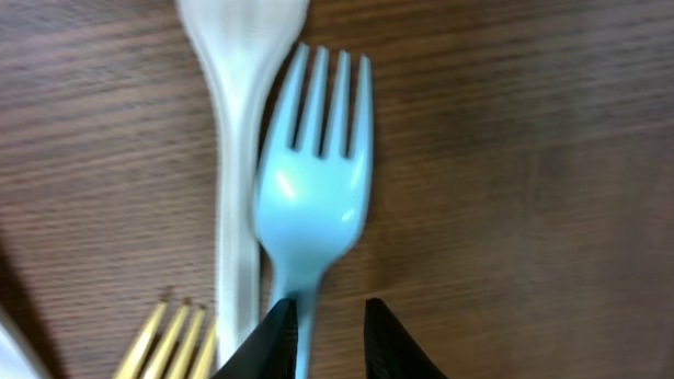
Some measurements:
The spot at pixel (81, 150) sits 3.4 in from the camera.
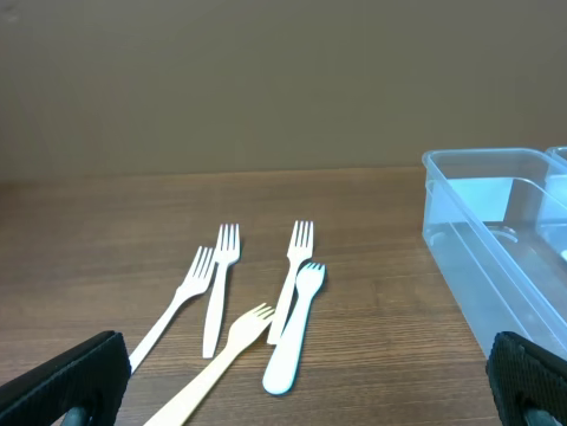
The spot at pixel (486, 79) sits 21.4 in from the camera.
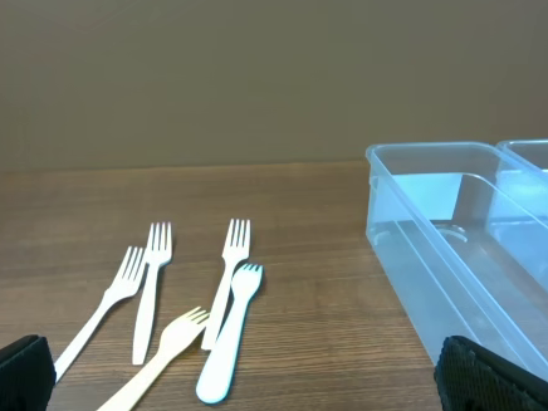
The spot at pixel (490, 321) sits 8.6 in from the camera.
